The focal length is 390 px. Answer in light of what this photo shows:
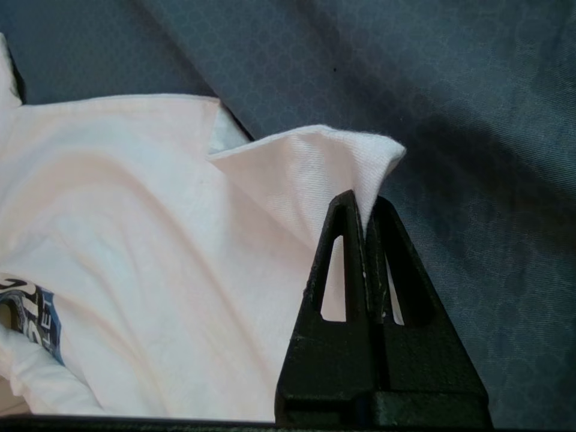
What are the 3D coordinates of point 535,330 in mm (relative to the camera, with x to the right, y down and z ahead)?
(70, 32, 103)

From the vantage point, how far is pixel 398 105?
12.5 centimetres

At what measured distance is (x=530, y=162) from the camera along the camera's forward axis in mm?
99

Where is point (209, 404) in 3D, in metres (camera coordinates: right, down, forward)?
(-0.041, 0.099, 0.208)

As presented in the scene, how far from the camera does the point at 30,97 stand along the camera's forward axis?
0.345m

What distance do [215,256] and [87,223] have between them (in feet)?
0.467

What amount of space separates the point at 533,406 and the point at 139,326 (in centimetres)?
21.0

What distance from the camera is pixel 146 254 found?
23.8 cm

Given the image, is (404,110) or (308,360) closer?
(308,360)

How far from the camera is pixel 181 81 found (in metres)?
0.210

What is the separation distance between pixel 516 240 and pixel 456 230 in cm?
1.8

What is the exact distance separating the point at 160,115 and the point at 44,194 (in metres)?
0.171

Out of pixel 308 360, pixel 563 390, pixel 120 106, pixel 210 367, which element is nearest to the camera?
pixel 308 360

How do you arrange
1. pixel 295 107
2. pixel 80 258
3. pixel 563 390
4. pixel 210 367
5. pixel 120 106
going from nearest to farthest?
pixel 563 390 < pixel 295 107 < pixel 210 367 < pixel 120 106 < pixel 80 258

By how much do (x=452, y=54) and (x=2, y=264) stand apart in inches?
15.79

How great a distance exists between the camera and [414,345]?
0.247 feet

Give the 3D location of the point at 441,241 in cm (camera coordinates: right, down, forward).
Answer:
(5.0, 0.8, 12.2)

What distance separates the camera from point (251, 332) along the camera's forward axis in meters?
0.180

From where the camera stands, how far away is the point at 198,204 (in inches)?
7.81

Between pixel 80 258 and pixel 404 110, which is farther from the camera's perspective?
pixel 80 258

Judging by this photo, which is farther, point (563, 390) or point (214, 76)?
point (214, 76)

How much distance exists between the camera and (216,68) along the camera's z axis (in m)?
0.180

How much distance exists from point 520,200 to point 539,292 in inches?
1.05
